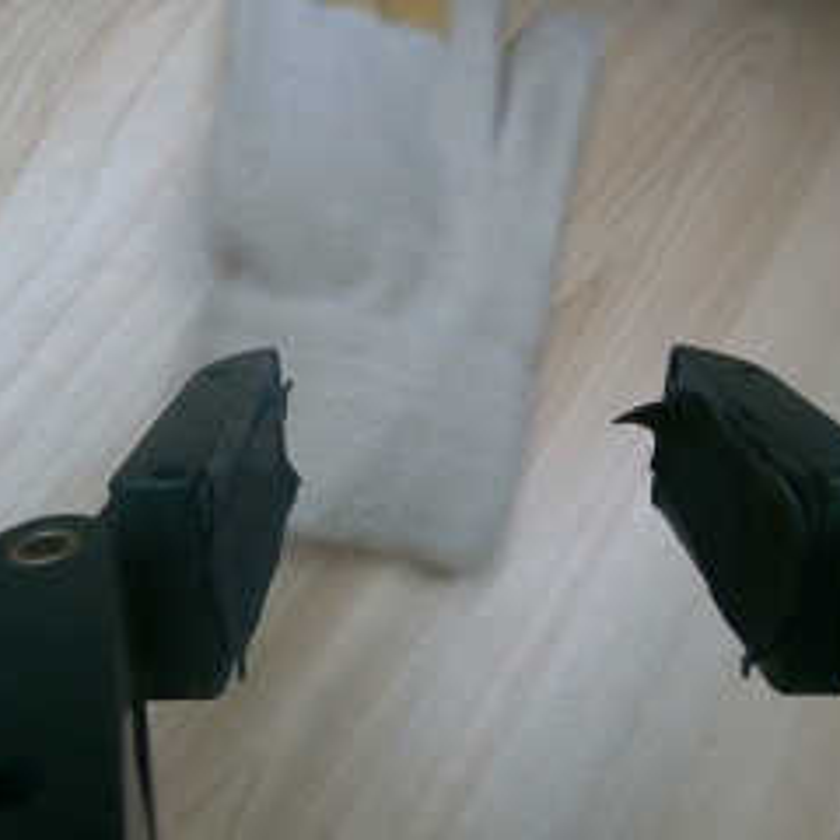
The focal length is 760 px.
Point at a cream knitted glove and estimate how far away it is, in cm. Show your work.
Location: (393, 145)
Edges: (209, 233), (546, 298)
Span in pixels = sqrt((546 - 209)^2 + (298 - 233)^2) = 343 px
Real span ≈ 8.7 cm
Distance = focal length * real span / span in pixels = 760 * 8.7 / 343 = 19.3 cm
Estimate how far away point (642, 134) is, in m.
0.225
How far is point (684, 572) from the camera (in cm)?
18.8
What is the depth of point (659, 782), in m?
0.172
